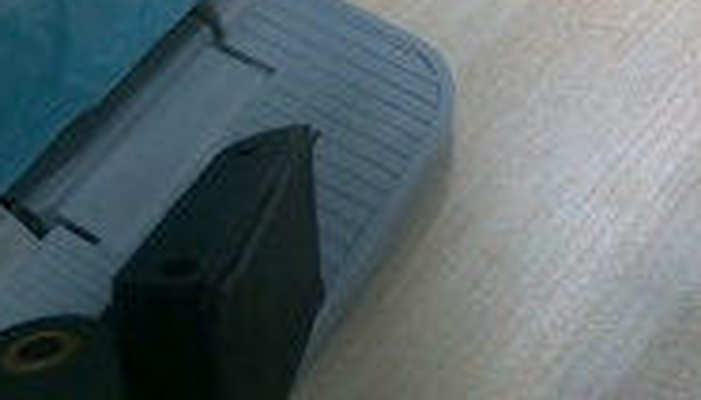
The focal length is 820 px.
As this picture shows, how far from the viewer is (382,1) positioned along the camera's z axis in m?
0.15

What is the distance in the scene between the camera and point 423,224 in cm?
12.9

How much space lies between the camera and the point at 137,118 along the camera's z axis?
0.414 feet

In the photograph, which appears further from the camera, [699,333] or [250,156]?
[699,333]

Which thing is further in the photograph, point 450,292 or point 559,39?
point 559,39

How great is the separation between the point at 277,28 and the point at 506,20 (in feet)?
0.14

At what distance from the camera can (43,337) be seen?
0.07m

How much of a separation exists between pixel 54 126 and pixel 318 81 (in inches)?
1.63

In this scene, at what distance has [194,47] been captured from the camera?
134 millimetres

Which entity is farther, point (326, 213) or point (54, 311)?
point (326, 213)

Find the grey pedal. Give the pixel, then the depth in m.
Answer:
[307, 100], 0.131 m

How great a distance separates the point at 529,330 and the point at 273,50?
2.36 inches

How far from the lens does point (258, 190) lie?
0.09m

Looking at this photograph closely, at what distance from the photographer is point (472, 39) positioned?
147 millimetres

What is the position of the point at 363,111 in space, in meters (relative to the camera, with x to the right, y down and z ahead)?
(0.002, -0.014, 0.130)

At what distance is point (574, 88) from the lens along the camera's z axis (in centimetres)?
13.8

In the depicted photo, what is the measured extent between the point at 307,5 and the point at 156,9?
3.3cm

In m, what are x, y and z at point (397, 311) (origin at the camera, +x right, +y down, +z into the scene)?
(0.007, 0.016, 0.123)
